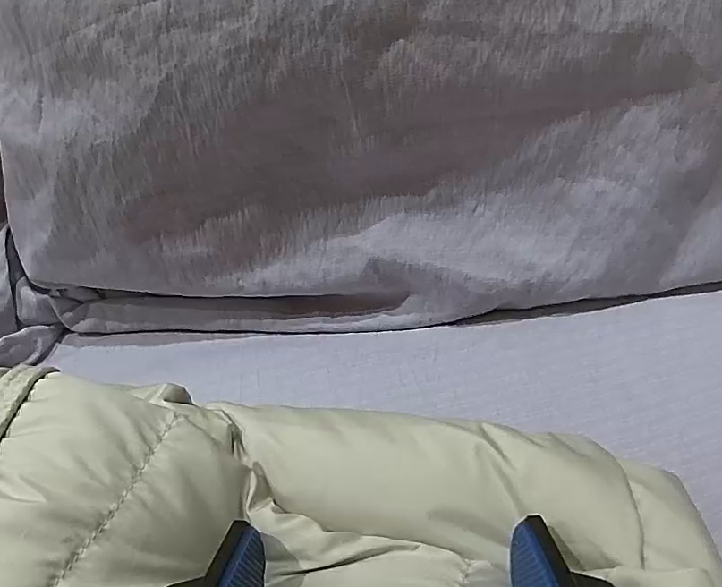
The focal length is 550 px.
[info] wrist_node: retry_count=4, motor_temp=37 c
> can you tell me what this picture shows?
it's a view from a gripper over a pale yellow-green padded garment lying on a light cloth-covered surface, with wrinkled fabric behind it.
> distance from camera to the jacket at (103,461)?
Approx. 111 mm
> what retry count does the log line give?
the retry count is 4.
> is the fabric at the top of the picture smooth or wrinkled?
wrinkled
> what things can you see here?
there's a puffy pale yellow-green item, some greyish lilac fabric and two blue and black gripper tips.
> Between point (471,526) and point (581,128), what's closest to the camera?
Point (471,526)
